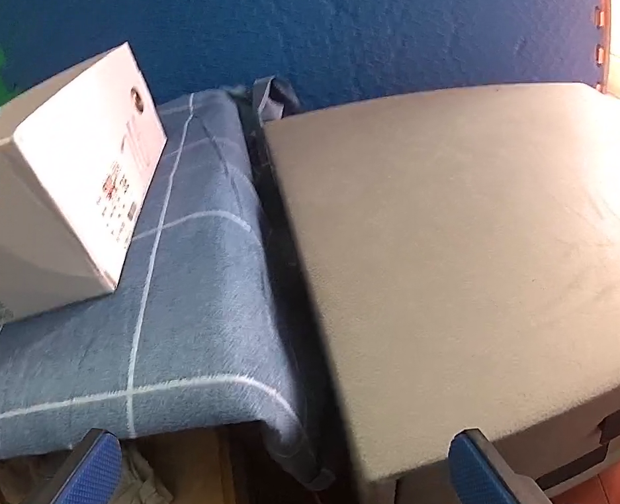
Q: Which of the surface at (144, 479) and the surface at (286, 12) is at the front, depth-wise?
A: the surface at (144, 479)
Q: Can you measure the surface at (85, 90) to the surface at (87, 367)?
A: roughly 181 mm
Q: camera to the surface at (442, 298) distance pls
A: roughly 213 mm
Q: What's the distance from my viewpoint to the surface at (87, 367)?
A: roughly 177 mm
